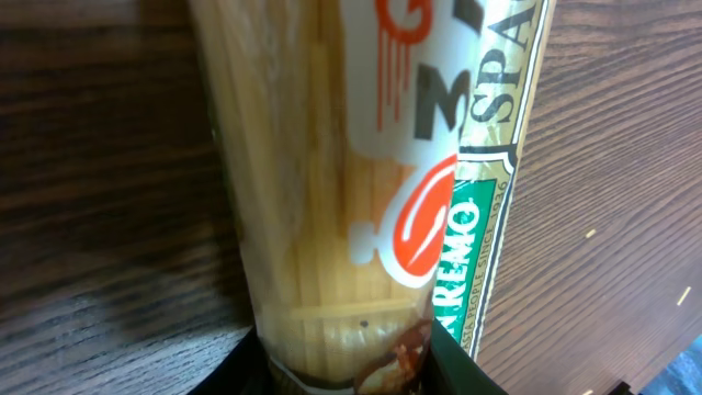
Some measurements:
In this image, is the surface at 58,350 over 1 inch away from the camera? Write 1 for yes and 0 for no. 1
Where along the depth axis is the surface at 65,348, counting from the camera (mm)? 77 millimetres
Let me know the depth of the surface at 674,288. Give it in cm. 28.4 centimetres
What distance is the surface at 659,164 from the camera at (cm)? 19.2 centimetres
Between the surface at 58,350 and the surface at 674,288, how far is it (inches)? 15.3 inches
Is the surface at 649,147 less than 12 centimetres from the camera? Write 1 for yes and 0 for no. 0
